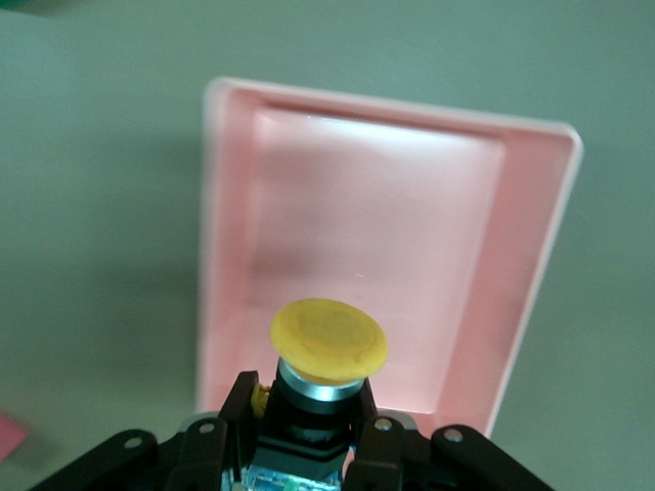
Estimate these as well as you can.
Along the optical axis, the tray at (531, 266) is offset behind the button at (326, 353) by 7.2 inches.
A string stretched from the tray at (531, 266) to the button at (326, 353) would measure 9.5 inches.
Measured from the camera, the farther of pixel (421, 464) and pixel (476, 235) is pixel (476, 235).
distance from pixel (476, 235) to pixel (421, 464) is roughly 12.1 inches
